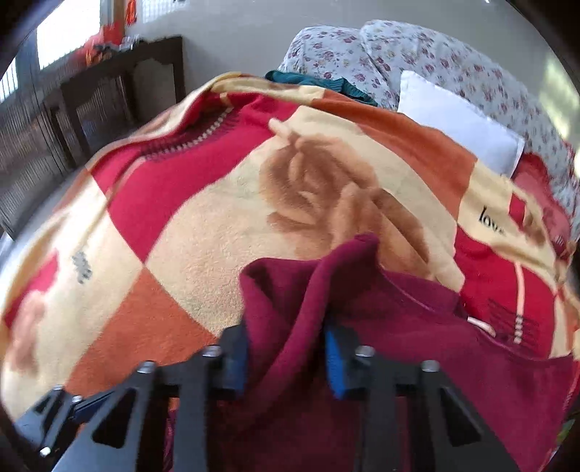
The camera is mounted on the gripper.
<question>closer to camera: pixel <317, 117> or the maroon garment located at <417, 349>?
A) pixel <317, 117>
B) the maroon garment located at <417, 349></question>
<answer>B)</answer>
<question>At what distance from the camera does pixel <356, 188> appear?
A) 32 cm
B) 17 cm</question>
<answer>B)</answer>
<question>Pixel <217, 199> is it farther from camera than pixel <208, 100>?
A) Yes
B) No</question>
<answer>B)</answer>
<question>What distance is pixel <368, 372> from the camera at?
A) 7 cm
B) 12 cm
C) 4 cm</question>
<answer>A)</answer>
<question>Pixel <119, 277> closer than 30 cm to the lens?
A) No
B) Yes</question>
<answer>B)</answer>
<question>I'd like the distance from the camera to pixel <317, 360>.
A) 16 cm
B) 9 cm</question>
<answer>B)</answer>
